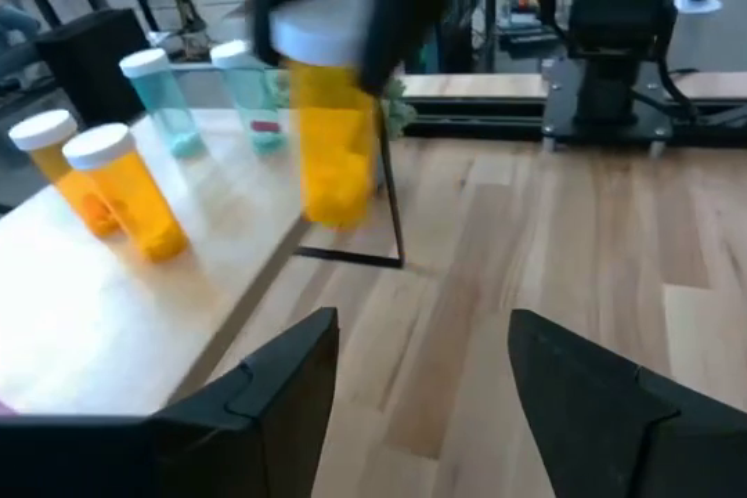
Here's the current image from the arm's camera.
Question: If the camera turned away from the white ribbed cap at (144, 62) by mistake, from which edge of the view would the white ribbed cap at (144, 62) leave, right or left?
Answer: left

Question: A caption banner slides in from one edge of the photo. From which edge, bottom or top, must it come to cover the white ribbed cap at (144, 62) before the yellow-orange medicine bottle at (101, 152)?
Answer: top

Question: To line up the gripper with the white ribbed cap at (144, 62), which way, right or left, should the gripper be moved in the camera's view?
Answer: left

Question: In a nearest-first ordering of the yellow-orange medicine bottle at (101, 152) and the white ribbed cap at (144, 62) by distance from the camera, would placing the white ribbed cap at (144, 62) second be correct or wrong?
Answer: correct

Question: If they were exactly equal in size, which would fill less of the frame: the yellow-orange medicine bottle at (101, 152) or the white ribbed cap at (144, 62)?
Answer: the white ribbed cap

